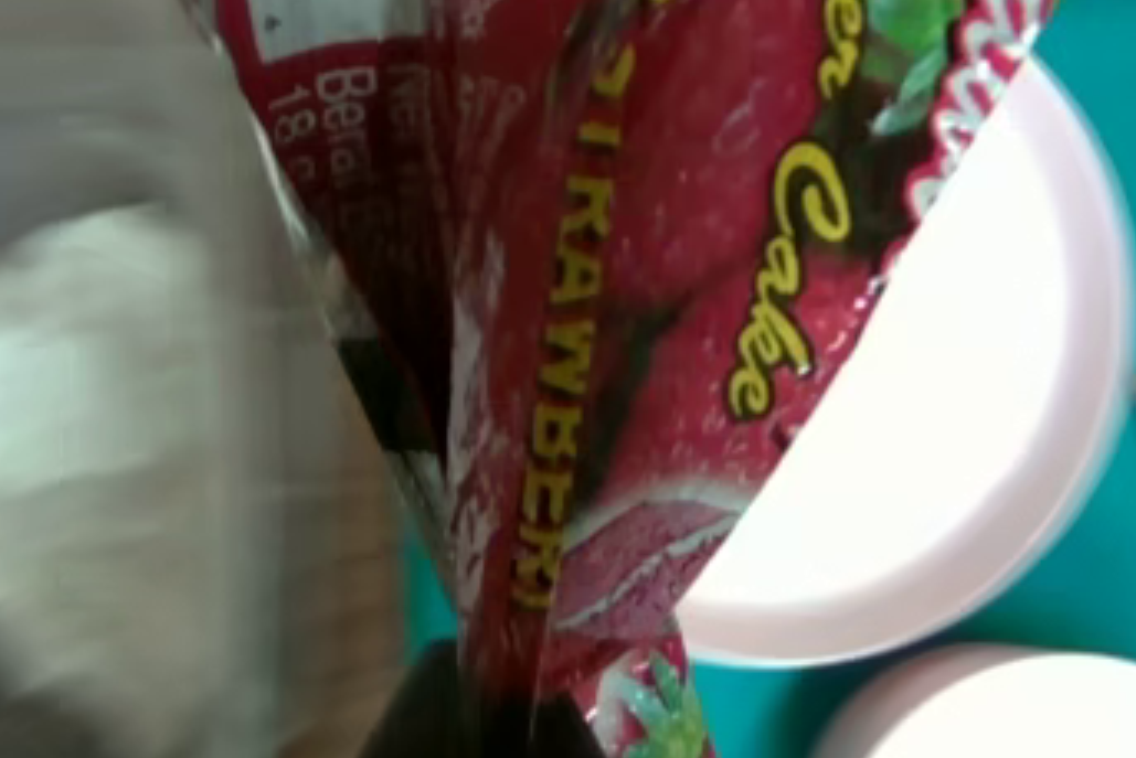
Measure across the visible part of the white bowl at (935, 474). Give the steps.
Actual size ≈ 15.0 cm
Edges: (813, 662), (1114, 187)
Size in the image = sqrt((1114 - 813)^2 + (662 - 187)^2) = 562 px
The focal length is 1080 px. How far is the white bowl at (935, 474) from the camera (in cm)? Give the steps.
Depth = focal length * actual size / size in the image = 1080 * 15.0 / 562 = 28.8 cm
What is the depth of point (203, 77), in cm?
28.1
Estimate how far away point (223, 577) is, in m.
0.279
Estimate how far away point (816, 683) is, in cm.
30.0
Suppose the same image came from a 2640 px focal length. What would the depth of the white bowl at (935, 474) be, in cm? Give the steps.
Depth = focal length * actual size / size in the image = 2640 * 15.0 / 562 = 70.5 cm
